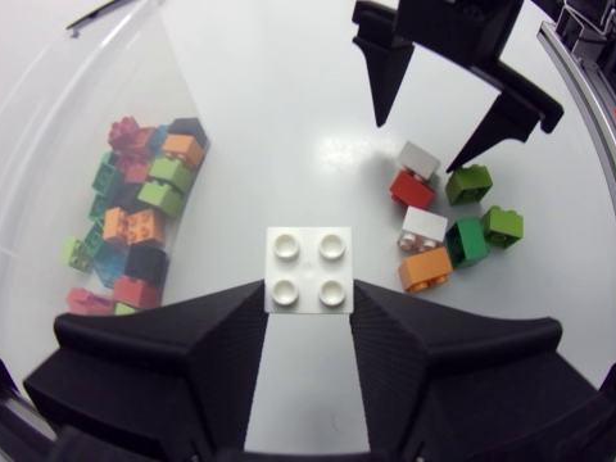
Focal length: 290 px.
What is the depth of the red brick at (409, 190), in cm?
21.4
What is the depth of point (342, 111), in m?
0.29
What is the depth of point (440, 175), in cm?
24.5
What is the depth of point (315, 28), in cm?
36.7
